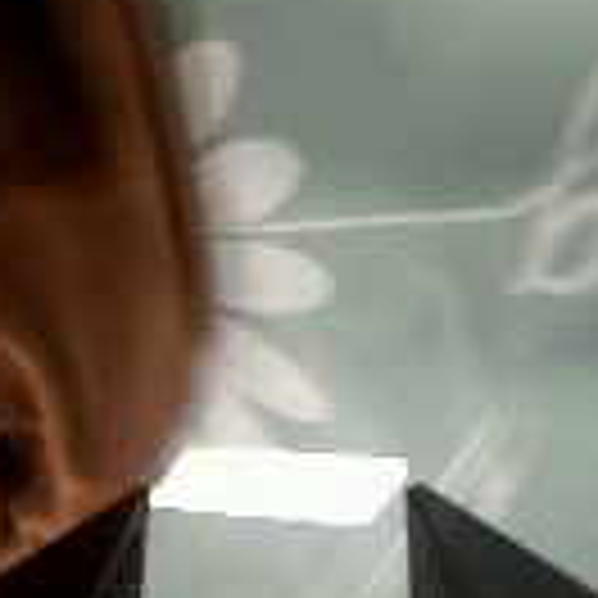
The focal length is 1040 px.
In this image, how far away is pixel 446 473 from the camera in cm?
19.5

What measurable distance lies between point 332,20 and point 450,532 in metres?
0.085

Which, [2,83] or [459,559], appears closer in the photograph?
[459,559]

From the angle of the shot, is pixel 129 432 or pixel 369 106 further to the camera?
pixel 129 432

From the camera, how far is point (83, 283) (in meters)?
0.205

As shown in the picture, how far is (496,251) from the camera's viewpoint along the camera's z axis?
0.171m

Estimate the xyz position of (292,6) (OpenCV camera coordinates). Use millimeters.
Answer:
(-1, -47, 169)

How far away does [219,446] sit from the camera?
0.223 meters

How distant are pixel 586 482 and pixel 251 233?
0.074m

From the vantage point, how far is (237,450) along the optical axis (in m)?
0.220

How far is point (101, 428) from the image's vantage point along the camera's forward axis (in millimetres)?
215

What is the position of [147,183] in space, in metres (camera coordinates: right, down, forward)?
(-0.029, -0.022, 0.198)

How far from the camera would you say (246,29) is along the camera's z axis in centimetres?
17.5

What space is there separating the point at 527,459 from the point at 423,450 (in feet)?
0.066

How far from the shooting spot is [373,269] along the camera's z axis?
18.4 centimetres

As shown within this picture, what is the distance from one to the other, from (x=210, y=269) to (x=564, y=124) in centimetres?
7.5

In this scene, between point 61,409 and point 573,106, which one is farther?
point 61,409

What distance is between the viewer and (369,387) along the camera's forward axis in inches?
7.71

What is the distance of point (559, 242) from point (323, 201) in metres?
0.042

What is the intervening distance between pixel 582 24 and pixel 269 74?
52 millimetres

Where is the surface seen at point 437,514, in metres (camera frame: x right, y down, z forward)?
(0.024, 0.037, 0.179)
